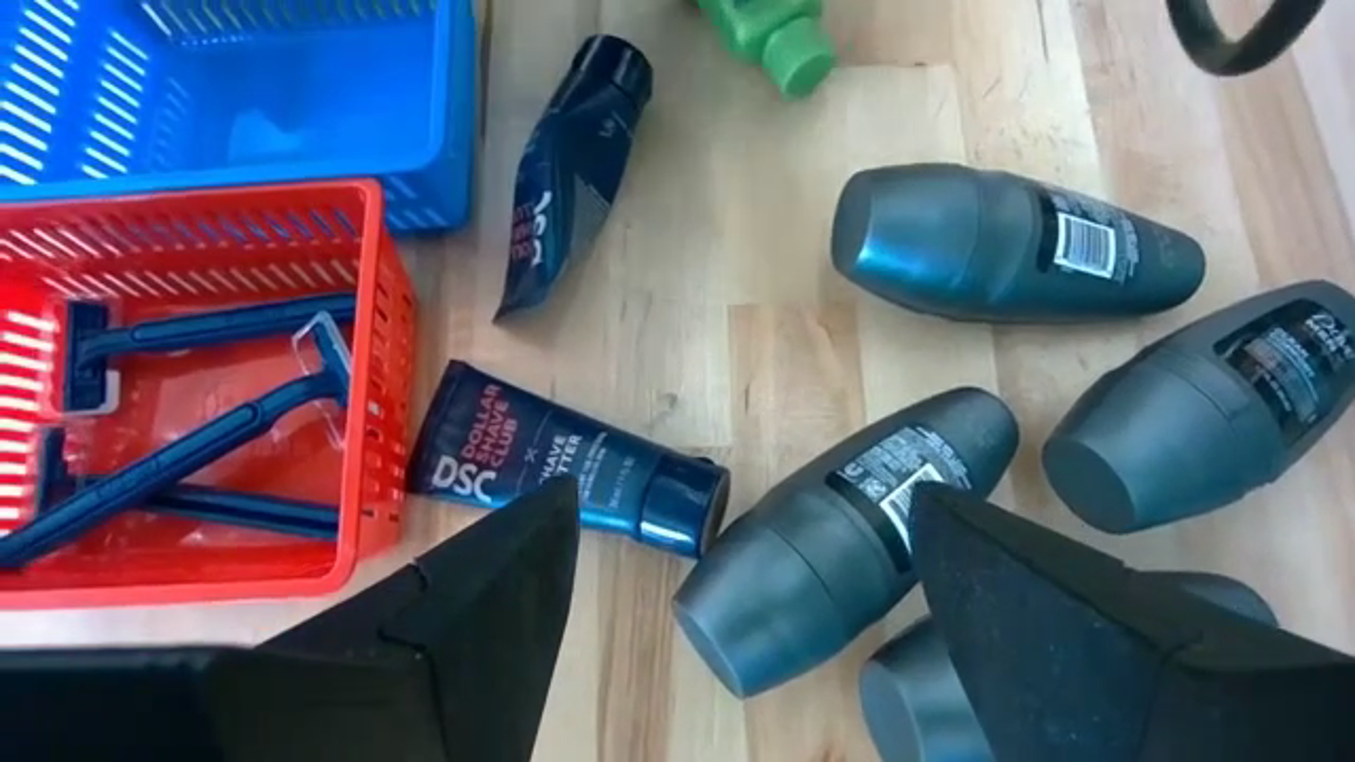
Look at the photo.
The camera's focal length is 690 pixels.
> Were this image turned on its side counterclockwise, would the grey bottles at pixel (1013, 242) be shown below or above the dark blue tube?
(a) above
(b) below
a
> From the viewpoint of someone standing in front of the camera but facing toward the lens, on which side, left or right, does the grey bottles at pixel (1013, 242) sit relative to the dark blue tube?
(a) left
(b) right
a
